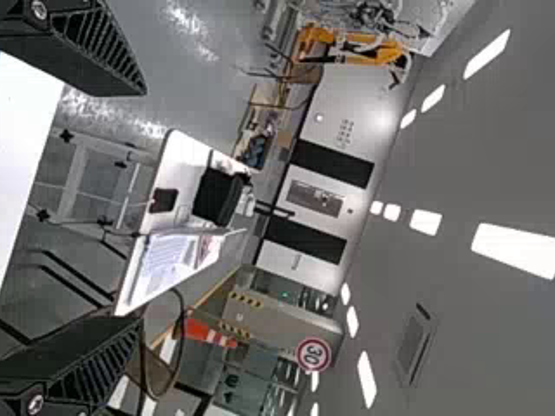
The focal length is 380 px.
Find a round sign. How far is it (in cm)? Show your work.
Position in the image: (313, 351)
Opposite edges: (297, 354), (330, 354)
Apparent size = 330 − 297 = 33 px
Physical size ≈ 45.1 cm
Depth = focal length × physical size ÷ apparent size = 380 × 45.1 ÷ 33 = 519.3 cm
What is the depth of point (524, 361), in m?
2.344
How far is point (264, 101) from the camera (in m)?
5.251
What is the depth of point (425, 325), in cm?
393.8
